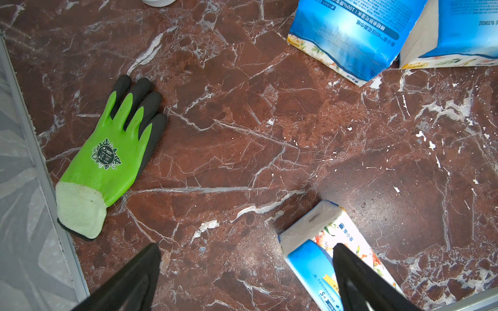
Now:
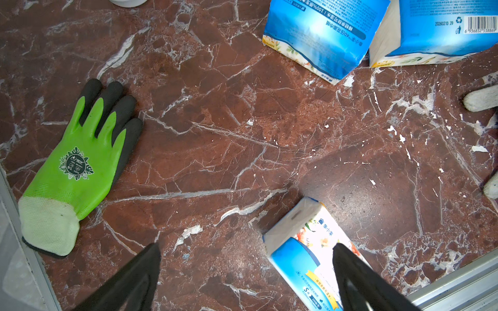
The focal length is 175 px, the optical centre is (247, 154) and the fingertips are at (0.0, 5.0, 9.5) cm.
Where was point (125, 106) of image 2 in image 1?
[152, 102]
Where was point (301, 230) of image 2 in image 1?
[320, 233]
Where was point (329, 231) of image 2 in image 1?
[349, 236]
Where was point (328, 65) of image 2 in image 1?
[356, 66]
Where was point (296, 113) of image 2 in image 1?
[318, 114]
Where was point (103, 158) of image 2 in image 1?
[130, 150]
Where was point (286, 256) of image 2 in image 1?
[303, 258]
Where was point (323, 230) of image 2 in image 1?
[343, 235]
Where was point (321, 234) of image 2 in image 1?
[340, 238]
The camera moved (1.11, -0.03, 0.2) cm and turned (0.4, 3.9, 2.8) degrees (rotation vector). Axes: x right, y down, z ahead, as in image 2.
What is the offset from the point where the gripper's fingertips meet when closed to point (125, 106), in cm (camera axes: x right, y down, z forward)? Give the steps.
Match in image 1: (152, 102)
Lens distortion: small
Without the rotation = (152, 102) rotated by (-0.4, -3.9, -2.8) degrees = (134, 106)
Shift in x = 134 - 125 = 9 px, too small to triangulate
Depth by eye ≈ 25.3 cm
Right of the camera ≈ -17.8 cm
Down from the camera ≈ -6.5 cm
From the fingertips = (right, down, depth) - fingertips = (-17.8, -6.5, 25.3) - (0.0, 5.0, 9.5) = (-17.8, -11.5, 15.8) cm
Would closing now pinch that exact spot? no
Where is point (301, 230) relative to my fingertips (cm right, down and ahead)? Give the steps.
Match in image 1: (320, 233)
Lens distortion: small
Without the rotation = (320, 233) rotated by (-0.4, -3.9, -2.8) degrees = (310, 229)
Shift in x = 310 - 301 = 9 px, too small to triangulate
Depth by eye ≈ 20.8 cm
Right of the camera ≈ 6.4 cm
Down from the camera ≈ 8.5 cm
From the fingertips = (right, down, depth) - fingertips = (6.4, 8.5, 20.8) - (0.0, 5.0, 9.5) = (6.4, 3.5, 11.3) cm
Would closing now pinch that exact spot? no
